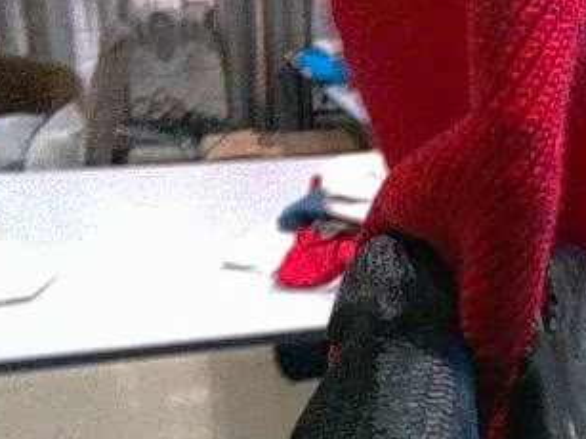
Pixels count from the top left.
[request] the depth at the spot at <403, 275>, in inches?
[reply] 2.7
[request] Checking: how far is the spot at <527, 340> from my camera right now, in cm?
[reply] 6.4
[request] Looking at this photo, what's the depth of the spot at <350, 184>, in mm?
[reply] 1073
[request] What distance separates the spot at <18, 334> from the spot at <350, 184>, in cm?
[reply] 46.6
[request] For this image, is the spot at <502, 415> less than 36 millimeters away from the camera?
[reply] No
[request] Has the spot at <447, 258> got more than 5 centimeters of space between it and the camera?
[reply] Yes
